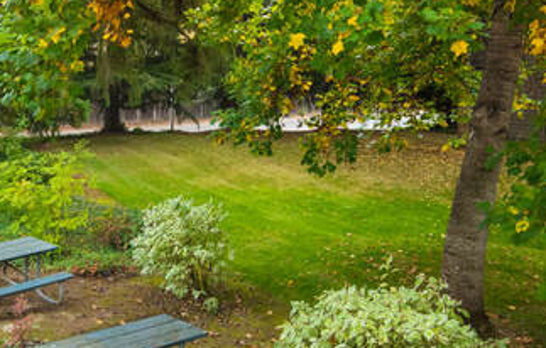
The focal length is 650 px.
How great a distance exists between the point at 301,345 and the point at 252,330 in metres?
2.31

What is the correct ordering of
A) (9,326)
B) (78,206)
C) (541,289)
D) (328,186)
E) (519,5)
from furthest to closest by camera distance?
1. (328,186)
2. (78,206)
3. (9,326)
4. (519,5)
5. (541,289)

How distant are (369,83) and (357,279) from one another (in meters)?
2.53

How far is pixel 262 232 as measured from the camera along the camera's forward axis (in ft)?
37.0

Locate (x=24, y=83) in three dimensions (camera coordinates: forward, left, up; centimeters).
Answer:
(450, 179, 65)

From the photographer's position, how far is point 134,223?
10.2 meters

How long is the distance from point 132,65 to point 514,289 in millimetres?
13017

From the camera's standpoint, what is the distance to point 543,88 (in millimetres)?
16713

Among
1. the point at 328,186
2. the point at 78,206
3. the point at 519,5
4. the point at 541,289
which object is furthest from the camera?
the point at 328,186

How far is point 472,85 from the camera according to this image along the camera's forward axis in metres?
8.82

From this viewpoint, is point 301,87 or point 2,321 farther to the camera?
point 301,87

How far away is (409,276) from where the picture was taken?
8940mm

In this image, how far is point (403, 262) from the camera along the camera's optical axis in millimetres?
9719

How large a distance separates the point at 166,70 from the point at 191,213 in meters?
15.7

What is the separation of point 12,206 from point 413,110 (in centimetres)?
567

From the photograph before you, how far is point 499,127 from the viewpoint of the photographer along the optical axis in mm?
6382

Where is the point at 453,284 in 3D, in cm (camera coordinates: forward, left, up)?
(666, -173, -107)

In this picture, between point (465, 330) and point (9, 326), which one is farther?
point (9, 326)

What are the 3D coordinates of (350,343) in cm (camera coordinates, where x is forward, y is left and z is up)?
(447, -50, -113)

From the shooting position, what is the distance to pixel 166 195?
14976 mm

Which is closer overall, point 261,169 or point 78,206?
point 78,206

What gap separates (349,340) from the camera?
14.6 feet

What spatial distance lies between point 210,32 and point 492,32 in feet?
9.83
